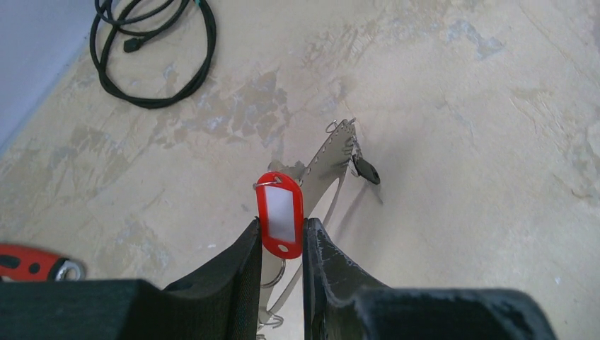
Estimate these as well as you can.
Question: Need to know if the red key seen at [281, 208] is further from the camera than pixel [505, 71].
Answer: no

